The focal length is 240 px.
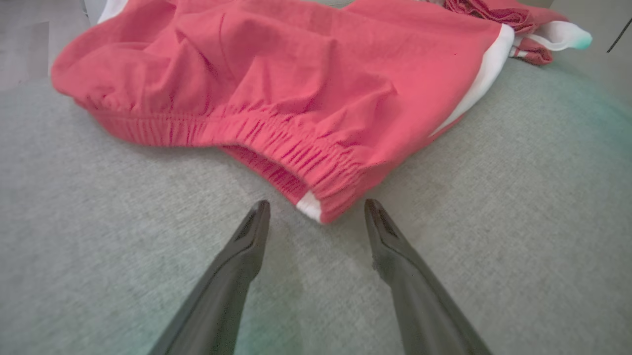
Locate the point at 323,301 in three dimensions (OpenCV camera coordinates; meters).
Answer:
(0.003, 0.045, 0.096)

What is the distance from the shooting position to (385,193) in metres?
0.127

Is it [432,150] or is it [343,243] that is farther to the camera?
[432,150]

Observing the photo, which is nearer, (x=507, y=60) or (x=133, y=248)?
(x=133, y=248)

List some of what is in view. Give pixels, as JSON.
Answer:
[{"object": "waistband", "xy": [276, 143]}]

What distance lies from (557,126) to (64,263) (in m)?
0.319

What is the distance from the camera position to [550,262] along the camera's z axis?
0.392 feet

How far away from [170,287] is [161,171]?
6.1 centimetres

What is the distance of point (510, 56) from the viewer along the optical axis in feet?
0.795

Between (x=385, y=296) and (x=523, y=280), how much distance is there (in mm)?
72

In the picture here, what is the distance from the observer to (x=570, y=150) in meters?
0.172

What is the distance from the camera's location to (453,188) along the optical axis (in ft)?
0.444

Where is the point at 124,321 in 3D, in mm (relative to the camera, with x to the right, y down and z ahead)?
(-68, 47, 82)

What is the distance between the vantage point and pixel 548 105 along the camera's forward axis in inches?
7.87

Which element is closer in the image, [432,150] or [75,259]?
[75,259]

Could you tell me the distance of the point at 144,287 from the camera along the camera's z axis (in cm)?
8.9

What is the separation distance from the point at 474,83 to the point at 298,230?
17.1 cm

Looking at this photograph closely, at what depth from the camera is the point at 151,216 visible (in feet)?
0.350
